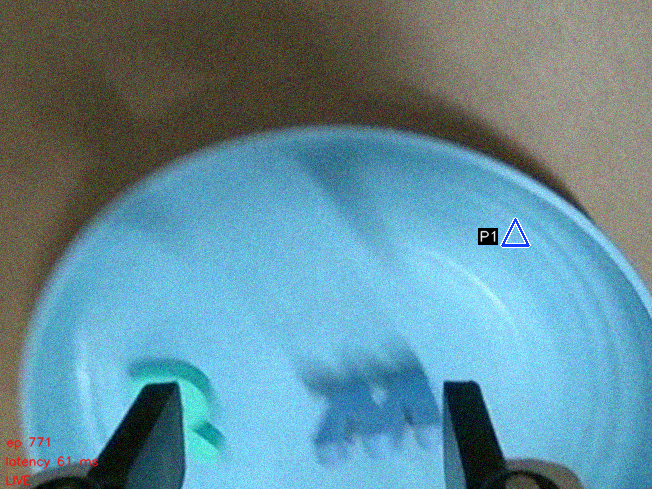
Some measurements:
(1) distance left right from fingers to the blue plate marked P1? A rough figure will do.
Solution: 2 inches to the right, approximately.
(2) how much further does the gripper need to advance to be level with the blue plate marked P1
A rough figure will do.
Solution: 2 inches.
